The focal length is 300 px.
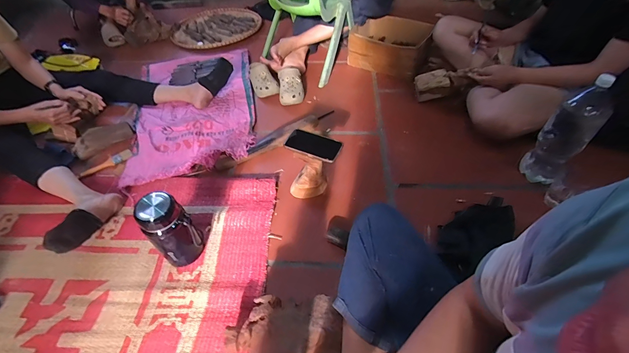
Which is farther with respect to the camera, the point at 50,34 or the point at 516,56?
the point at 50,34

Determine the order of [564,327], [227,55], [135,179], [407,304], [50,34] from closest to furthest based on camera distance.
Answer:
[564,327]
[407,304]
[135,179]
[227,55]
[50,34]

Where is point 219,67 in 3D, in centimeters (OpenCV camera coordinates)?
(-38.3, -43.8, 119.3)

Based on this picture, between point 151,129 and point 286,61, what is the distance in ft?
2.016

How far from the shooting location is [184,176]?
95.9cm

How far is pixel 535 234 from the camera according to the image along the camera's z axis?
0.880ft

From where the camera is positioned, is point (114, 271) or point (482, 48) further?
point (482, 48)

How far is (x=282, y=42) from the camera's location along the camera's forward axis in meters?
1.201

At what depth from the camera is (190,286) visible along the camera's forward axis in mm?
738

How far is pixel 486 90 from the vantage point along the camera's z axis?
1004 mm

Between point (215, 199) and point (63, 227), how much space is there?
369mm

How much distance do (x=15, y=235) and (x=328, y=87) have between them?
113.1cm

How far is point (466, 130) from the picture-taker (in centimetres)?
105.0

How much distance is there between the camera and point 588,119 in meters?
0.717

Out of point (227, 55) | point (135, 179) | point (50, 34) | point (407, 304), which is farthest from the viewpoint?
point (50, 34)

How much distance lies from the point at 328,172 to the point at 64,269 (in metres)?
0.759

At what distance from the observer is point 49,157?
985 millimetres

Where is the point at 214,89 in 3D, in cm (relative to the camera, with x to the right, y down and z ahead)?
(-40.4, -35.2, 119.9)

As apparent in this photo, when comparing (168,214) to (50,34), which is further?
(50,34)

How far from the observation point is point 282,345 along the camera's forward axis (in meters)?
0.575

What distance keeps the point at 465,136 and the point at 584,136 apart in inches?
13.00

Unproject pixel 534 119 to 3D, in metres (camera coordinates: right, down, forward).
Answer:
(0.678, -0.177, 0.926)

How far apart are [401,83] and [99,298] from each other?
4.035ft
